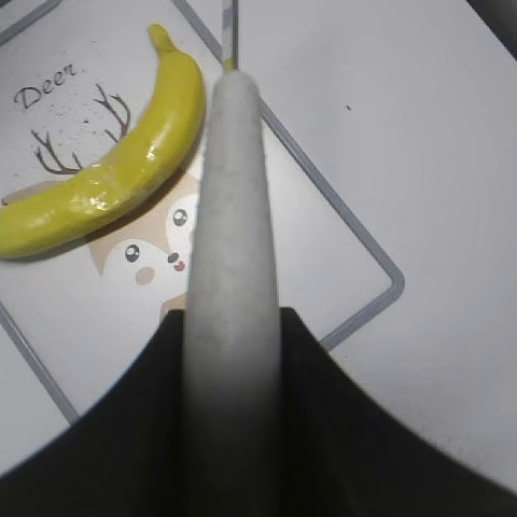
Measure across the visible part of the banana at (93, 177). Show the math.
Real size ≈ 15.9 cm
Edges: (27, 256), (194, 61)
Size in the image = √((194 - 27)² + (256 - 61)²) = 257 px
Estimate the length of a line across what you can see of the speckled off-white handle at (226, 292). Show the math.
Real size ≈ 1.6 cm
Edges: (189, 292), (276, 292)
Size in the image = 276 - 189 = 87 px
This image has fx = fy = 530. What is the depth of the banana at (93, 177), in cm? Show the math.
Depth = focal length · real size / size in the image = 530 · 15.9 / 257 = 32.8 cm
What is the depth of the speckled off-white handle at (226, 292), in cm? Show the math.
Depth = focal length · real size / size in the image = 530 · 1.6 / 87 = 9.7 cm
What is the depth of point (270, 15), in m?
0.354
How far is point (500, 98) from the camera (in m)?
0.337
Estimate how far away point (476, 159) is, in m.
0.333
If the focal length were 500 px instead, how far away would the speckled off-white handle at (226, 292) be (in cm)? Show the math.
Depth = focal length · real size / size in the image = 500 · 1.6 / 87 = 9.2 cm
